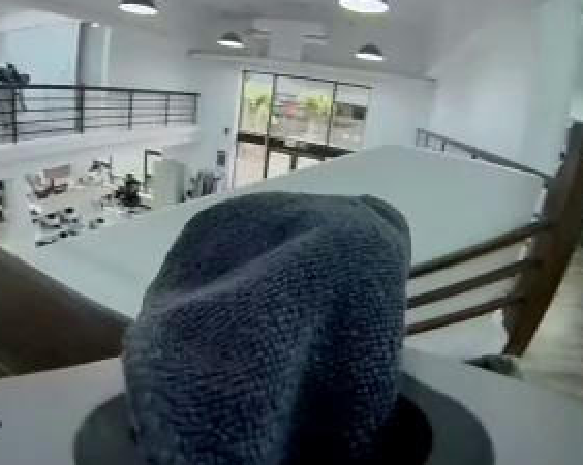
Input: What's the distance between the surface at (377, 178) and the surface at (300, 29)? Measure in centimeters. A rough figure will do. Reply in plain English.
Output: Between the surface at (377, 178) and the surface at (300, 29), the distance is 511 cm.
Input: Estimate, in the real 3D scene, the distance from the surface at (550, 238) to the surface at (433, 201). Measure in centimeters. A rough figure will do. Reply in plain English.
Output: Going straight from the surface at (550, 238) to the surface at (433, 201) covers 60 cm.
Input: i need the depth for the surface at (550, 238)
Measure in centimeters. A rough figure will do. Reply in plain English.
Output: From where the picture was taken, the surface at (550, 238) is about 121 cm away.
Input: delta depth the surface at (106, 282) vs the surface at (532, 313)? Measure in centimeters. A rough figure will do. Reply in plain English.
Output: In this image, the surface at (106, 282) is behind the surface at (532, 313) by roughly 99 cm.
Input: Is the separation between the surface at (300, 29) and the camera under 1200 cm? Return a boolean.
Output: true
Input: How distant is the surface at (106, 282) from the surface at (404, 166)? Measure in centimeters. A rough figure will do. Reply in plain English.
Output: As the crow flies, the surface at (404, 166) to the surface at (106, 282) is 233 cm.
